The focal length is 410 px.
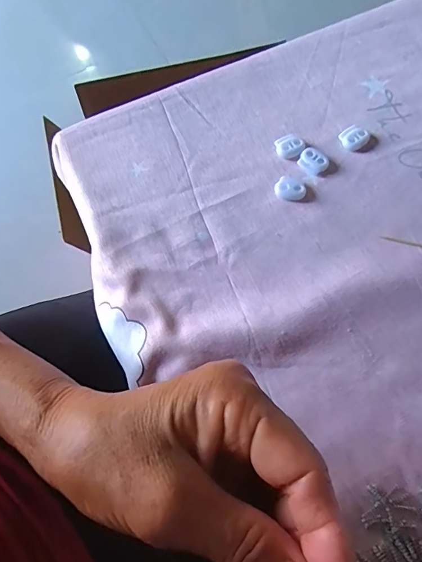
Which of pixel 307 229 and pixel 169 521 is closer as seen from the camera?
pixel 169 521

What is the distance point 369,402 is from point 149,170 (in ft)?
0.732

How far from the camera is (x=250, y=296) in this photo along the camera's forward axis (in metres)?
0.274

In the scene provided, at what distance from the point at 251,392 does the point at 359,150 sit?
236 mm

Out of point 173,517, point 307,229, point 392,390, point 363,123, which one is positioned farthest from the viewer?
point 363,123

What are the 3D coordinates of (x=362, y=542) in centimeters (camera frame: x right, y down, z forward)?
(8.1, 14.0, 22.3)

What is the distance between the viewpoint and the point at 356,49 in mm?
359

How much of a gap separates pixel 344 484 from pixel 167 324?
13.9 centimetres

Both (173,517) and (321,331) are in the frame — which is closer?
(173,517)

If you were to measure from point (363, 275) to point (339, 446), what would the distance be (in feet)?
0.362

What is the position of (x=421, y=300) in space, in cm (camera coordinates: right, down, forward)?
(13.8, 1.3, 27.2)

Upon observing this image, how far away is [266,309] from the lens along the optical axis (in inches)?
10.61

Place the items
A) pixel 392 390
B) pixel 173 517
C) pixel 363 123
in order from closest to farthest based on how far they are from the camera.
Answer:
pixel 173 517 < pixel 392 390 < pixel 363 123

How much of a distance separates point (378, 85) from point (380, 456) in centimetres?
28.7

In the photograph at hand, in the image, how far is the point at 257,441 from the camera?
0.501 feet

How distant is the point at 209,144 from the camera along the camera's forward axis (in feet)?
1.071

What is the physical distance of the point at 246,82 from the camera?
1.146 ft

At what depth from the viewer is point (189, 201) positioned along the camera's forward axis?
12.02 inches

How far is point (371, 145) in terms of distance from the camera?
0.321 metres

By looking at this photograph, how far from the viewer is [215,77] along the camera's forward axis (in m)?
0.350

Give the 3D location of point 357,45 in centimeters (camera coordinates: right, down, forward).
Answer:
(12.7, -20.6, 36.2)

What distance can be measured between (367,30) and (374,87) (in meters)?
0.066
